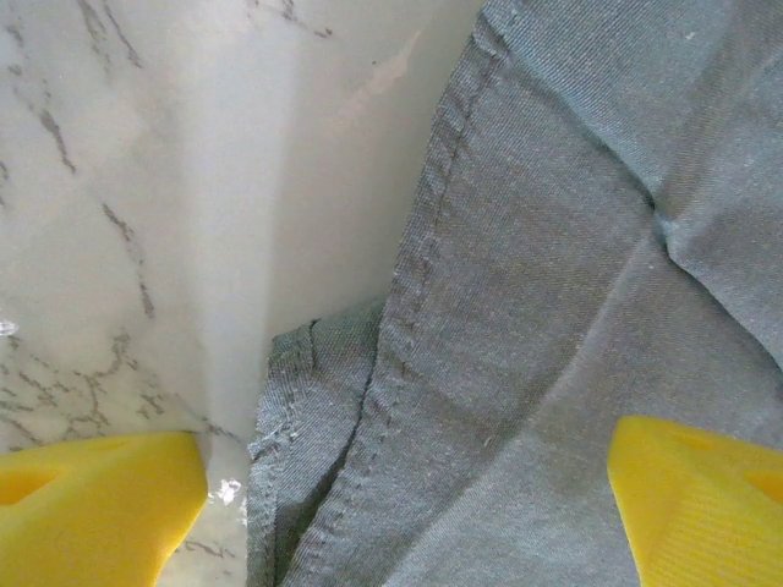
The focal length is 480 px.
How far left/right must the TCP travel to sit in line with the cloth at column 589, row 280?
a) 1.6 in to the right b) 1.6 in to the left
a) 1.6 in to the right
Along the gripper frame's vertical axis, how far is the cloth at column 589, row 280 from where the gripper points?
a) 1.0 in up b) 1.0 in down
a) 1.0 in up
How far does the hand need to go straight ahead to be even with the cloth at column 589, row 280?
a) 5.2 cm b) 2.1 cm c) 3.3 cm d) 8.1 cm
b) 2.1 cm
